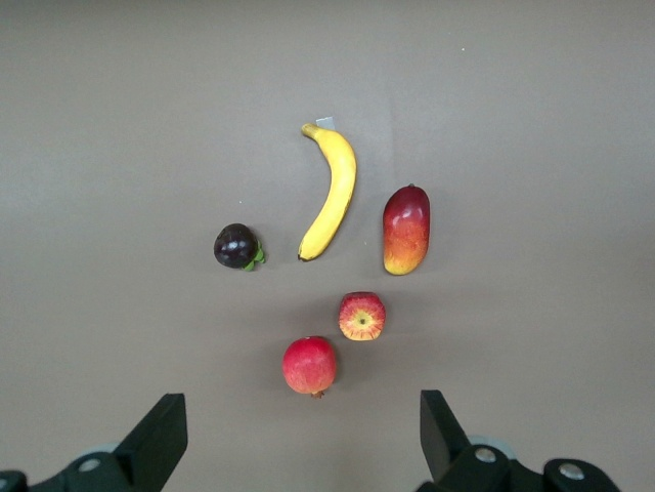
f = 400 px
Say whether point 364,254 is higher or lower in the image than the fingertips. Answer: Higher
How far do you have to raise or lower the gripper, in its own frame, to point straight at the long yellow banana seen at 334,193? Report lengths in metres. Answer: Up by 0.106 metres
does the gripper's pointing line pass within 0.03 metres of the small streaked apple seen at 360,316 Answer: No
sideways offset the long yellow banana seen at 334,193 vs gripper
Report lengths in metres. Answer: Right by 0.014 metres
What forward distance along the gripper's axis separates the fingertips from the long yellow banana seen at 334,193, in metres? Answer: Around 0.385 metres
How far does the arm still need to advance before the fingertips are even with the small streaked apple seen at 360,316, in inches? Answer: Around 14.2 inches
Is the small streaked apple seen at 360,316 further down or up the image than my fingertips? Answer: Up
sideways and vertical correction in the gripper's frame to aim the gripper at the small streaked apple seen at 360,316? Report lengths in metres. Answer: Right by 0.050 metres, then down by 0.057 metres
